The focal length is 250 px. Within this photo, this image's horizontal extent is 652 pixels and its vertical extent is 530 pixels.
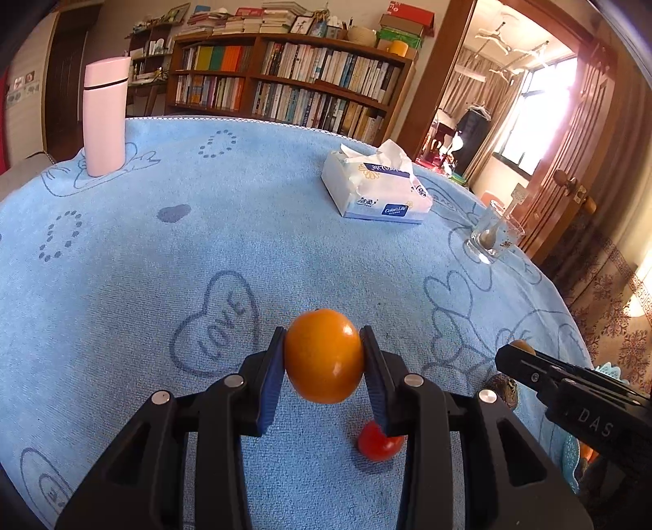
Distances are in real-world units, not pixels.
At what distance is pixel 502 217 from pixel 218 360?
0.363 m

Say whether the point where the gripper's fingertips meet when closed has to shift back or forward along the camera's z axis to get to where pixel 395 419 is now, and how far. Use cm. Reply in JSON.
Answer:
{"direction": "back", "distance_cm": 6.7}

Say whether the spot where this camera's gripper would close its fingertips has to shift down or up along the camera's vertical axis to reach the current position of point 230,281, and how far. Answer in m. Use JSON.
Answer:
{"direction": "up", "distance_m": 0.025}

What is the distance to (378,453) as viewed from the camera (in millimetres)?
106

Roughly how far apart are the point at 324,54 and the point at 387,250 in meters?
1.228

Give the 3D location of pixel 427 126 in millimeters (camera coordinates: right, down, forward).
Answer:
(544, -743, 1073)

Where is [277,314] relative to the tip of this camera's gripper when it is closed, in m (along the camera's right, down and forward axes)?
(-0.031, -0.003, 0.038)

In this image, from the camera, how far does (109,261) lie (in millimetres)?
144

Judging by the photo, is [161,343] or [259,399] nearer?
[259,399]

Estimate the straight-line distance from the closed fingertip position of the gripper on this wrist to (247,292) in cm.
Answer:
7.1

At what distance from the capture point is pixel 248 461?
99 millimetres

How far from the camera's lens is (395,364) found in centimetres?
8.9

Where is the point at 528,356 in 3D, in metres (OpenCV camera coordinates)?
(0.124, 0.053, 0.106)

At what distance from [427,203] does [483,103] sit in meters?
5.045

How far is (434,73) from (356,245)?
1.282 meters

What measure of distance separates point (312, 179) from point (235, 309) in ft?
0.698

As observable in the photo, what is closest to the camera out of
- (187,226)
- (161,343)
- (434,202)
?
(161,343)

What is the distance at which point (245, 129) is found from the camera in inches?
13.05

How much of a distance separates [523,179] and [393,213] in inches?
131.45

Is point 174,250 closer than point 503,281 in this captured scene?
Yes

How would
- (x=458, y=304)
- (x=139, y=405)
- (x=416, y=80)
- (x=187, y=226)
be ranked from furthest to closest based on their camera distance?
1. (x=416, y=80)
2. (x=458, y=304)
3. (x=187, y=226)
4. (x=139, y=405)

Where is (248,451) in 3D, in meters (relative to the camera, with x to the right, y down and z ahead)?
(-0.040, 0.097, 0.103)

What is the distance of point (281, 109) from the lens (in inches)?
45.63

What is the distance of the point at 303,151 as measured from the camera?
34.2cm

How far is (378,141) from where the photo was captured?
1.029 meters

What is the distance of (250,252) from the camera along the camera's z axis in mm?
198
